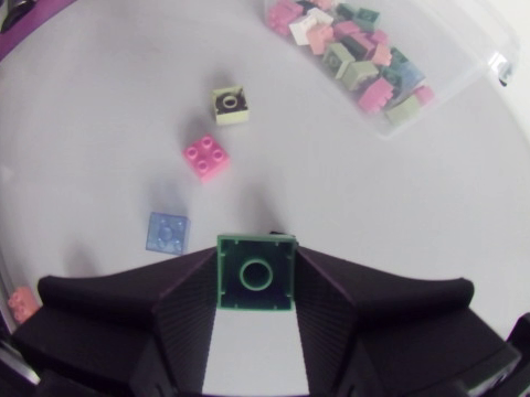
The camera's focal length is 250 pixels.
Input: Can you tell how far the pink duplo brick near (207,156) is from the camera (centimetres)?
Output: 21.3 centimetres
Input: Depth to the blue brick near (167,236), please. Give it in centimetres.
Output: 18.8 centimetres
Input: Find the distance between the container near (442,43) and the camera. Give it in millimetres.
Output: 117 millimetres
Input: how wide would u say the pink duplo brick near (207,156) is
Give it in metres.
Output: 0.030 metres
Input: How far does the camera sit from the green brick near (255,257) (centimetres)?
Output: 10.3 centimetres
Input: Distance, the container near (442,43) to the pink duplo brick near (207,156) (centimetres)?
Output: 20.8 centimetres
